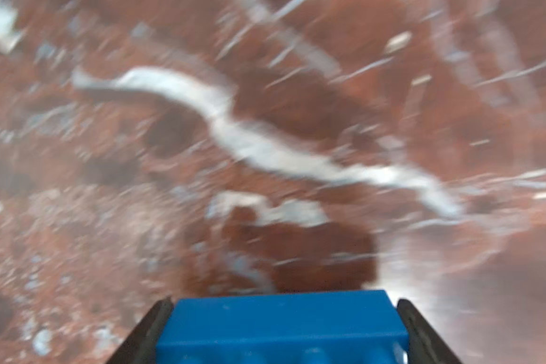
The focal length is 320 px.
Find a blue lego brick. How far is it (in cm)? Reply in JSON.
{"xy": [300, 357], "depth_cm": 7.8}
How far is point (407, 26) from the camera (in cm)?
9.6
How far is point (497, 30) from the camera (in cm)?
9.7
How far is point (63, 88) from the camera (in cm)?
9.5
